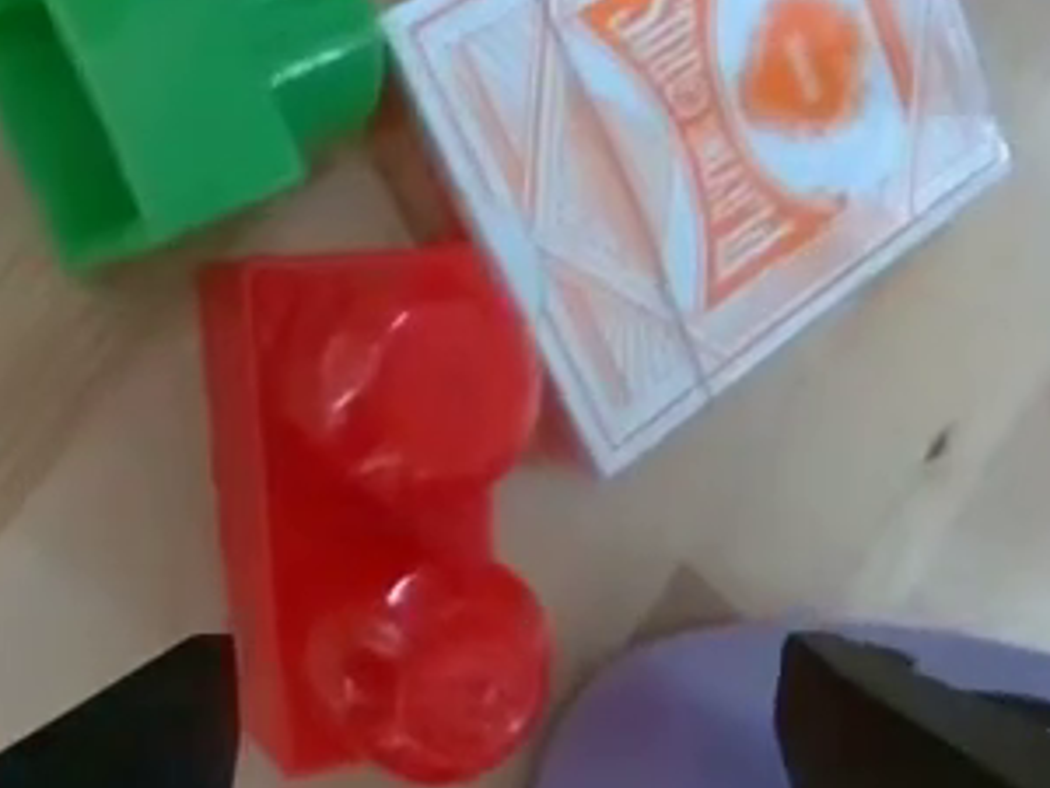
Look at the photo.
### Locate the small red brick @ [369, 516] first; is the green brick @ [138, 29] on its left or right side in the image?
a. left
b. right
a

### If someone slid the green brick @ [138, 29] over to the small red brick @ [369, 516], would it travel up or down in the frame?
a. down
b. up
a

